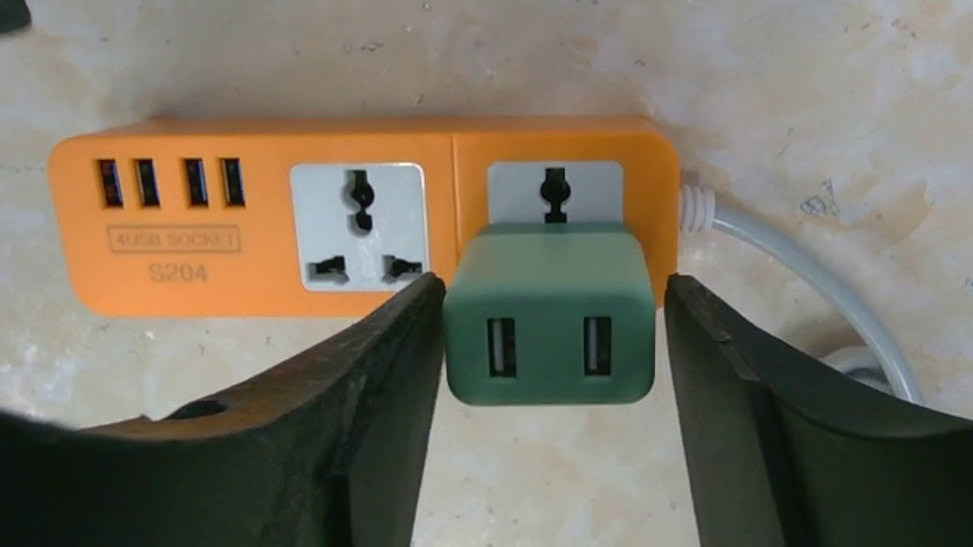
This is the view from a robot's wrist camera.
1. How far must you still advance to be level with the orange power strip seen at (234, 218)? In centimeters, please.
1.9
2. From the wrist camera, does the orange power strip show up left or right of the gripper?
left
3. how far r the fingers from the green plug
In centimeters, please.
3.1
